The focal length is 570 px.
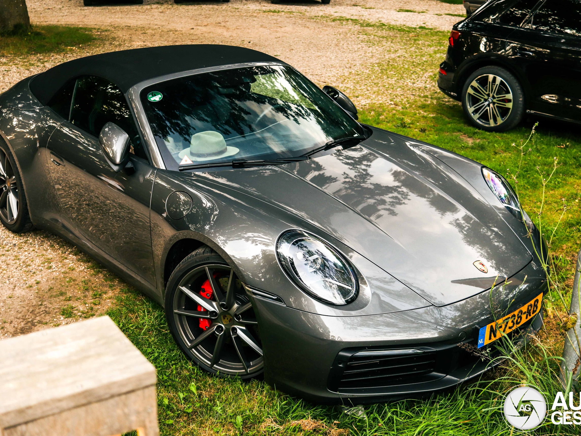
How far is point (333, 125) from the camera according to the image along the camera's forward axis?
3807mm

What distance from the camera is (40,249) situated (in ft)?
14.2

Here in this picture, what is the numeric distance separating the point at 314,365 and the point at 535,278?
1.25 metres

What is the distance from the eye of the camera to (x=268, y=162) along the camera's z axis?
129 inches

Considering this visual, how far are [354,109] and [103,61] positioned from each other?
1842 mm

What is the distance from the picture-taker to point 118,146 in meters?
3.10

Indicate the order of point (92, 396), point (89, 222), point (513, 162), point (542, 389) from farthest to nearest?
point (513, 162)
point (89, 222)
point (542, 389)
point (92, 396)

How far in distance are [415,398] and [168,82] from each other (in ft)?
7.52

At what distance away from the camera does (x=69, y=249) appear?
435 centimetres

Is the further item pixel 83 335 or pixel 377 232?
pixel 377 232

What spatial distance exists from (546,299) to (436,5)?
61.3ft

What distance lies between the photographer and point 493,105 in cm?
672

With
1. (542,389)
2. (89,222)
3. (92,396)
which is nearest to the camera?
(92,396)

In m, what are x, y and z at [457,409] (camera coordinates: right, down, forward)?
(0.77, 0.88, 2.63)

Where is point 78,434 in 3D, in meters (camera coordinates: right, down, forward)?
(-0.39, 0.40, 1.05)

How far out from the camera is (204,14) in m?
15.5

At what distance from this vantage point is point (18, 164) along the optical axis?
4.13m

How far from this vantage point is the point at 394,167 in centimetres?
345

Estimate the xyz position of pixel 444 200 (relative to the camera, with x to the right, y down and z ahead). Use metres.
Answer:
(0.87, -0.10, 3.21)

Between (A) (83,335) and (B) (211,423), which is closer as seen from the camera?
(A) (83,335)

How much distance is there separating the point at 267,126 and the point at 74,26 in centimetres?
1151

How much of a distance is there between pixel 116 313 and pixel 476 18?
5506mm

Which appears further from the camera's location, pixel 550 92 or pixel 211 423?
pixel 550 92
